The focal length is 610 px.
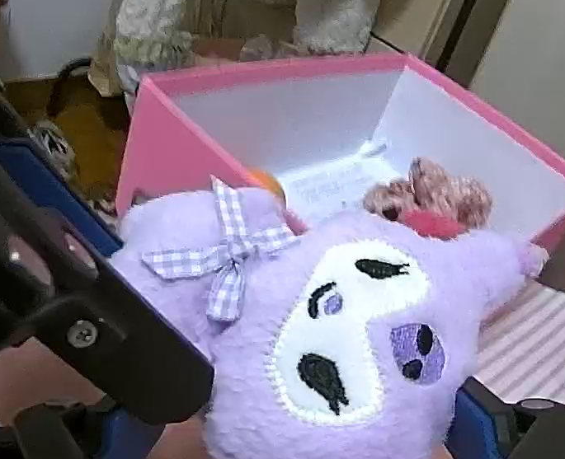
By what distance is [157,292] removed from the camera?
0.13m

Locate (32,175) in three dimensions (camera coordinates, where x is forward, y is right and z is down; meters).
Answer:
(0.136, -0.059, -0.013)

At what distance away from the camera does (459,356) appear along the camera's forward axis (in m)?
0.12

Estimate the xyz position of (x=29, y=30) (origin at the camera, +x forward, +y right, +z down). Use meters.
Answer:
(1.513, -0.689, -0.542)

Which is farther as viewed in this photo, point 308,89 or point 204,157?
point 308,89

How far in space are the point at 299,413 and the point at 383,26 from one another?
1.36 m

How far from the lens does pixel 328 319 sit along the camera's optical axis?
11.8 cm

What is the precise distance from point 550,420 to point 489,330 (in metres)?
0.37

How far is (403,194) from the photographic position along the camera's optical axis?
0.49 m

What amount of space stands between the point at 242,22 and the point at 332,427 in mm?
1594

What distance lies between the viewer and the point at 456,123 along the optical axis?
1.672 feet

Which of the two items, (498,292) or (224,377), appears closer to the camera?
(224,377)

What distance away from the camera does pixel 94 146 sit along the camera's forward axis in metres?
1.65

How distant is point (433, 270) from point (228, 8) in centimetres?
160.8

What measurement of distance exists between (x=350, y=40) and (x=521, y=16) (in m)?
0.43

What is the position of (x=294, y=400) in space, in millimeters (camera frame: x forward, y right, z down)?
(110, 2, 31)

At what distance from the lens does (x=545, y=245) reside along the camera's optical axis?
0.38 meters

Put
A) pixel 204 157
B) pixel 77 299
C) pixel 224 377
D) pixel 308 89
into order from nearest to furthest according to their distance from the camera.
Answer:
pixel 77 299, pixel 224 377, pixel 204 157, pixel 308 89

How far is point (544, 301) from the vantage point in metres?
0.49

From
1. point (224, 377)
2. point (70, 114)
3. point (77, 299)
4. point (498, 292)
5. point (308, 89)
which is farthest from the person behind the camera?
point (70, 114)

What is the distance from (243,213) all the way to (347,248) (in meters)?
0.02

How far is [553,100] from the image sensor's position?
104.1cm
